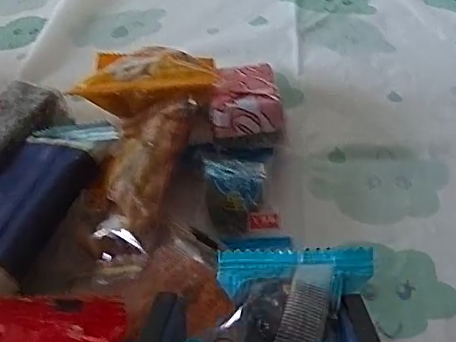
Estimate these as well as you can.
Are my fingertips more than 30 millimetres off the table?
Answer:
yes
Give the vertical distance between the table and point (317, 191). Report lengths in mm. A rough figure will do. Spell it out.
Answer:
zero millimetres
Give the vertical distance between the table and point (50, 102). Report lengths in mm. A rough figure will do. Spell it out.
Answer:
twenty-three millimetres
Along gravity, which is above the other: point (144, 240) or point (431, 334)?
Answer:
point (144, 240)
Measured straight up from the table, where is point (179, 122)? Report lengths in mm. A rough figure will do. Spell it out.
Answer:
thirty-four millimetres
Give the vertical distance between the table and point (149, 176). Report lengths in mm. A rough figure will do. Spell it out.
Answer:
thirty-three millimetres
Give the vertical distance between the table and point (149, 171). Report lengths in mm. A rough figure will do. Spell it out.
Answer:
thirty-three millimetres
